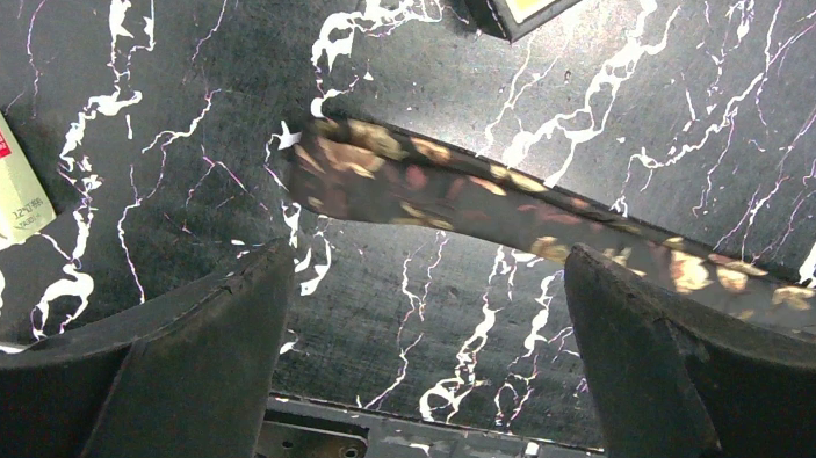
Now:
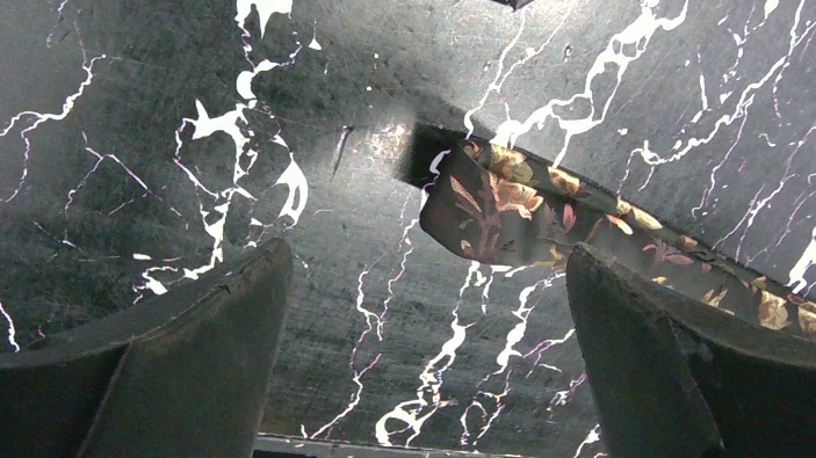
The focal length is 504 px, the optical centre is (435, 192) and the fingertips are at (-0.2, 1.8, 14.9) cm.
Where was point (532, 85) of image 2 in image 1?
[539, 102]
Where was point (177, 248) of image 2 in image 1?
[263, 236]
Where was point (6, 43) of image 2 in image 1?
[157, 83]
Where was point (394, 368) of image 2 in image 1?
[434, 346]
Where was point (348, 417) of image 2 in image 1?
[396, 391]
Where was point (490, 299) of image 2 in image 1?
[515, 286]
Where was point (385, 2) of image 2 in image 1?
[420, 43]
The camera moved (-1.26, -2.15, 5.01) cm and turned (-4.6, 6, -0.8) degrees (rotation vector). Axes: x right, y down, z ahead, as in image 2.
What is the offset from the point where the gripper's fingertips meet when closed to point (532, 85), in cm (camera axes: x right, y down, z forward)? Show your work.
In image 1: (539, 102)
Lens distortion: small
Without the rotation = (539, 102) rotated by (4.6, -6, 0.8) degrees = (488, 62)
Shift in x = 488 - 532 = -44 px
Pixels from centre = 488 - 435 = 53 px
Depth = (focal length * move right - pixels from centre * move ahead) / shift = (504 * (-1.26) - 53 * 5.01) / (-44) = (-635.04 - 265.53) / (-44) = -900.57 / (-44) = 20.5 cm
Right of the camera = (x - centre x) * depth / focal length = (532 - 435) * 20.5 / 504 = 3.9 cm
Down from the camera = (y - centre y) * depth / focal length = (85 - 192) * 20.5 / 504 = -4.4 cm
From the fingertips = (right, down, depth) - fingertips = (3.9, -4.4, 20.5) - (-0.2, 1.8, 14.9) = (4.1, -6.2, 5.6) cm
Would closing now pinch that exact spot? no
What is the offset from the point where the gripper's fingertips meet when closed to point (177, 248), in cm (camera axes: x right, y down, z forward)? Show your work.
In image 1: (263, 236)
Lens distortion: small
Without the rotation = (263, 236) rotated by (4.6, -6, 0.8) degrees = (202, 194)
Shift in y = 194 - 248 = -54 px
Pixels from centre = 194 - 192 = 2 px
Depth = (focal length * move down - pixels from centre * move ahead) / shift = (504 * (-2.15) - 2 * 5.01) / (-54) = (-1083.6 - 10.02) / (-54) = -1093.62 / (-54) = 20.3 cm
Right of the camera: about -10.6 cm
Down from the camera: about 2.3 cm
From the fingertips = (right, down, depth) - fingertips = (-10.6, 2.3, 20.3) - (-0.2, 1.8, 14.9) = (-10.4, 0.5, 5.4) cm
Would closing now pinch that exact spot? no
